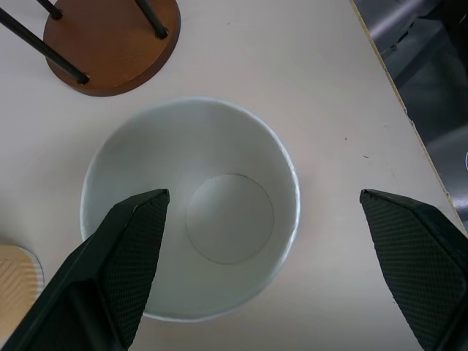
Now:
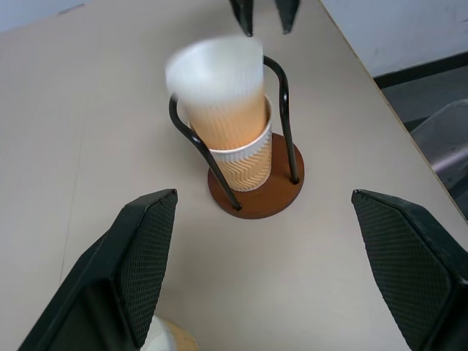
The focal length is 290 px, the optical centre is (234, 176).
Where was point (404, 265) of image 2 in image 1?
on the gripper
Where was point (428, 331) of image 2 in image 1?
on the gripper
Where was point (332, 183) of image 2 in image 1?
[229, 33]
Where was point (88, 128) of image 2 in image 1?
out of view
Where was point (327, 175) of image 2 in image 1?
[223, 23]
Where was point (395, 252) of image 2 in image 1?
on the gripper
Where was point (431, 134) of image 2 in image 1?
out of view
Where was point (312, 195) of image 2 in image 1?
[202, 53]
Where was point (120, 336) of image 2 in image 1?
on the gripper
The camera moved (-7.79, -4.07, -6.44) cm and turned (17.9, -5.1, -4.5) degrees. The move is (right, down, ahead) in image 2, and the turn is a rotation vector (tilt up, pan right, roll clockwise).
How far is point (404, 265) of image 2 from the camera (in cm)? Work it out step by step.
In image 1: it moves with the camera, so can't triangulate
Estimated depth ≈ 7.4 cm
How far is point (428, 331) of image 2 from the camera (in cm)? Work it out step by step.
In image 1: it moves with the camera, so can't triangulate
Estimated depth ≈ 6.5 cm
